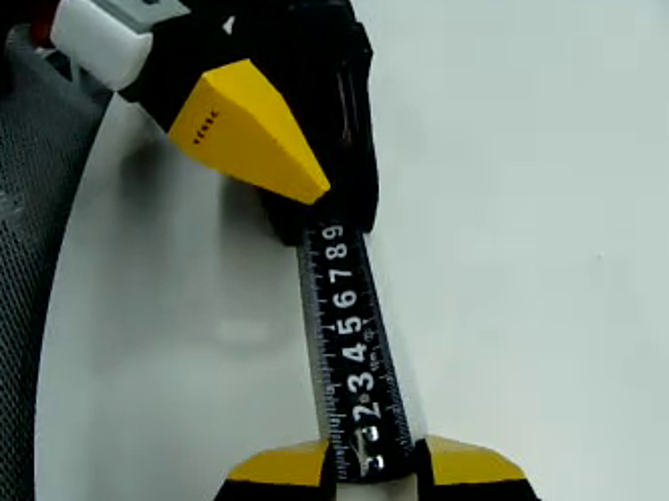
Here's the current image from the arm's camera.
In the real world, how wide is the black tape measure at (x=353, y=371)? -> 2.4 cm
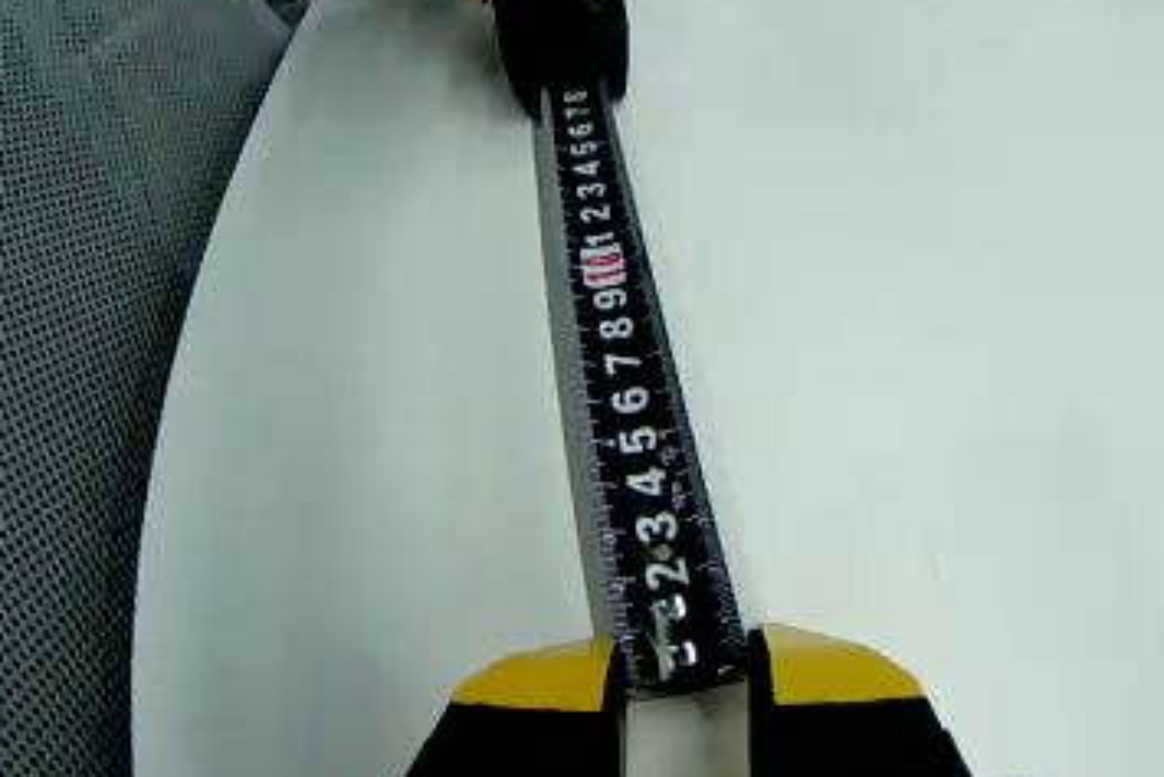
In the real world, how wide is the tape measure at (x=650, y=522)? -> 2.4 cm
